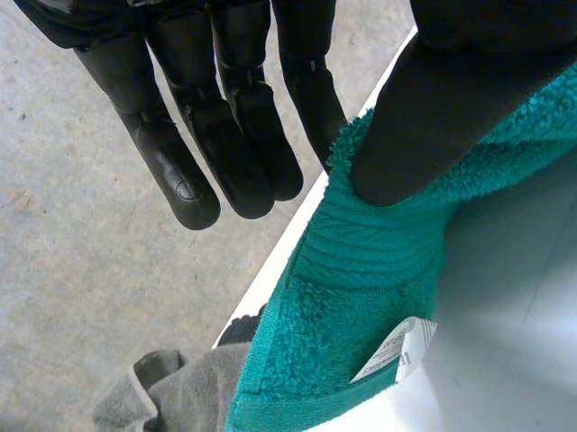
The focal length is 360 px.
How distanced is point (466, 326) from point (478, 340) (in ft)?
0.05

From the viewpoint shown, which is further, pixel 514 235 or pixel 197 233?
pixel 197 233

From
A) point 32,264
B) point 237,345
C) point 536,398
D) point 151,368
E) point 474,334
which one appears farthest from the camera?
point 32,264

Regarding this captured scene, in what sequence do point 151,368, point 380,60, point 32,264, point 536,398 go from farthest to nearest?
point 380,60 > point 32,264 > point 151,368 > point 536,398

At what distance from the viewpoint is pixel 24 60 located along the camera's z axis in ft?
1.92

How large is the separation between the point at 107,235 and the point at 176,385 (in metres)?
0.35

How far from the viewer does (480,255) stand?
10.37 inches

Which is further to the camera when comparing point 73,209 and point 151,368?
point 73,209

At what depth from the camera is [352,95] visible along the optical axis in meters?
0.80

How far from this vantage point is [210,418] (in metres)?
0.34

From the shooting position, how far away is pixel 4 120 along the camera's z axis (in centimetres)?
57.4

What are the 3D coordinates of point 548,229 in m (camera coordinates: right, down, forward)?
(0.170, 0.007, 0.230)

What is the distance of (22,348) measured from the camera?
576 mm

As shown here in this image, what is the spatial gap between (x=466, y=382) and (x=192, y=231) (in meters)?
0.55

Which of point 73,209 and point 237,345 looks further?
point 73,209

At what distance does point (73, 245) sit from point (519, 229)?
64.3 cm

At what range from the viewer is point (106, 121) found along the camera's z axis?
626 mm

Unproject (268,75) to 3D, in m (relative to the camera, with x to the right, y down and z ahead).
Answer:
(-0.044, -0.299, 0.732)

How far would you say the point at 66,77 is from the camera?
1.988 ft

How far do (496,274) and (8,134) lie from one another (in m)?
0.71

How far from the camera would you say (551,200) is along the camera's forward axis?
241 mm

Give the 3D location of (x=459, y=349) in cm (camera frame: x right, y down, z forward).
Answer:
(11.2, 8.6, 23.2)

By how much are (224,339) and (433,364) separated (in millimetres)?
318
